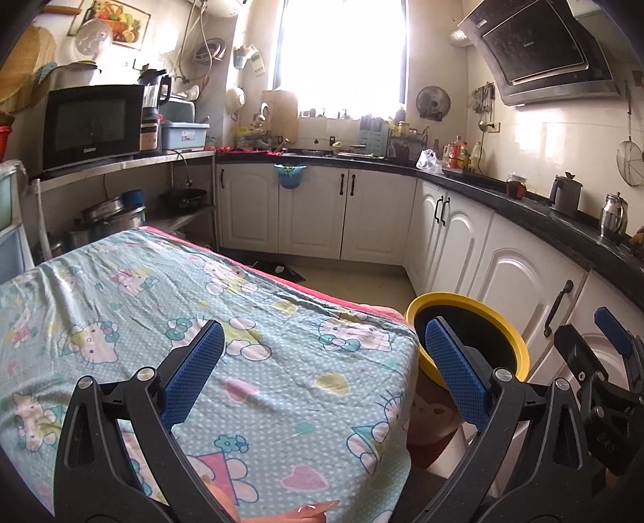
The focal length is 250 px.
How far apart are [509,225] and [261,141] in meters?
1.717

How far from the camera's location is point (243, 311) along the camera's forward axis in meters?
0.337

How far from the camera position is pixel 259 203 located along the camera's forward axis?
59.18 inches

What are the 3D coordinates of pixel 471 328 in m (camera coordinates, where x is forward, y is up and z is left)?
(0.464, -0.160, -0.334)

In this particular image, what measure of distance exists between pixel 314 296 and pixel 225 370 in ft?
0.599

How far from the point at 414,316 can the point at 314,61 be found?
84.69 inches

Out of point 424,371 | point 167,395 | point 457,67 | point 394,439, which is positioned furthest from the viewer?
point 457,67

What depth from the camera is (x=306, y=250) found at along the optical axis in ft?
5.304

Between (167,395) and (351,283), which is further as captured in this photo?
(351,283)

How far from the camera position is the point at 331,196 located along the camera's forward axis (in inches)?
57.11

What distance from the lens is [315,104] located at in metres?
1.770

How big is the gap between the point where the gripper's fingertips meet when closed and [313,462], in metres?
0.137

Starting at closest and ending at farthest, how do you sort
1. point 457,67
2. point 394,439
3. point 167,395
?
point 167,395 → point 394,439 → point 457,67

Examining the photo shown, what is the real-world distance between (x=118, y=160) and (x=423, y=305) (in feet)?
3.564

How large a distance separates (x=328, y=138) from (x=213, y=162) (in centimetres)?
92.5

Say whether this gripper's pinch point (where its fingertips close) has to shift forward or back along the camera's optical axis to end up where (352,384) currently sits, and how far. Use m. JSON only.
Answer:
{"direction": "forward", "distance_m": 0.107}

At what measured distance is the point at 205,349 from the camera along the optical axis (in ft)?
0.285

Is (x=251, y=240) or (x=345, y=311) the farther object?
(x=251, y=240)

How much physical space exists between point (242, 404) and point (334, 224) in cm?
137.5

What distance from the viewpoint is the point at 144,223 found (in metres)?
1.034

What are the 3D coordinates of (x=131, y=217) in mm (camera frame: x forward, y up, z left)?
(775, 158, 769)

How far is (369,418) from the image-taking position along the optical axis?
0.646 feet

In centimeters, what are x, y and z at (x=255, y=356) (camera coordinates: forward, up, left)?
(26.2, -11.5, 7.6)

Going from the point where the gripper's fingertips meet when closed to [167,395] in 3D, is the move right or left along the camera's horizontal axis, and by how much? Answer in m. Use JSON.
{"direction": "left", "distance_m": 0.047}

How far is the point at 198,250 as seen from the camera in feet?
1.611

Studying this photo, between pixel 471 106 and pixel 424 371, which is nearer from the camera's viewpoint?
pixel 424 371

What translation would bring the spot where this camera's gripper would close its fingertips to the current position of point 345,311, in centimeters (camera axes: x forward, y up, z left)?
(21.9, -4.5, -3.5)
